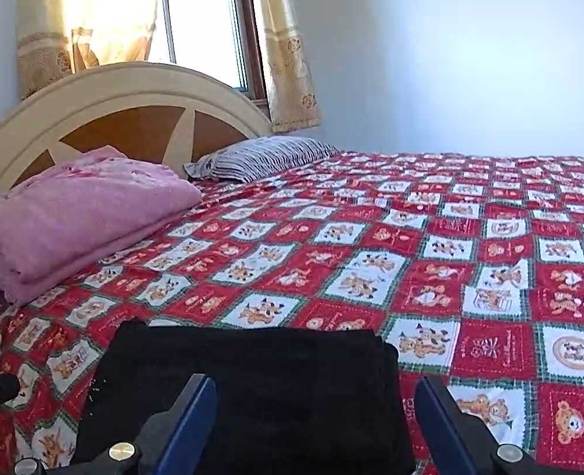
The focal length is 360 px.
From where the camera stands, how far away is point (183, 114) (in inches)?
55.11

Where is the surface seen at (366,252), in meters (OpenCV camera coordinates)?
(0.118, 0.022, 0.558)

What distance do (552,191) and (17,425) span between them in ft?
3.745

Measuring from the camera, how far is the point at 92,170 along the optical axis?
824mm

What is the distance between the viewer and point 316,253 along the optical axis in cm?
58.7

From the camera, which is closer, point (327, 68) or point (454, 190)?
point (454, 190)

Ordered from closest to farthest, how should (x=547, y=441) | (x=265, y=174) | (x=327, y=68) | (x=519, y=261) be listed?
(x=547, y=441)
(x=519, y=261)
(x=265, y=174)
(x=327, y=68)

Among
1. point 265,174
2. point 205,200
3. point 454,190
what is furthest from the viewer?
point 265,174

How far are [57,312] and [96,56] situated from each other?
3.347ft

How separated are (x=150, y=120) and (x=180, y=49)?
52.5cm

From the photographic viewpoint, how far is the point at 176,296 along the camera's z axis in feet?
1.659

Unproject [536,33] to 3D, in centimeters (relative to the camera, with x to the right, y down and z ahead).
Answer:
(141.6, -129.9, 153.0)

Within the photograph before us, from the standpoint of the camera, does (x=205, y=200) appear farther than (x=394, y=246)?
Yes

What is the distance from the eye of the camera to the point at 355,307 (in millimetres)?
416

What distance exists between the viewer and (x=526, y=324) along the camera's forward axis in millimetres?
322

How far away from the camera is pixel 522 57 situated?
1.645m

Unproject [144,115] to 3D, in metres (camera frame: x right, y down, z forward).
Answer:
(-0.560, -0.478, 1.240)

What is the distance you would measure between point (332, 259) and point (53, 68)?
1.138 metres

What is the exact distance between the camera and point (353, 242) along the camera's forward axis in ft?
1.953

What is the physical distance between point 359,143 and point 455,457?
8.012ft

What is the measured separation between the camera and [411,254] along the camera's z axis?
532 millimetres

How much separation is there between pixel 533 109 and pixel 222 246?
2.059 m
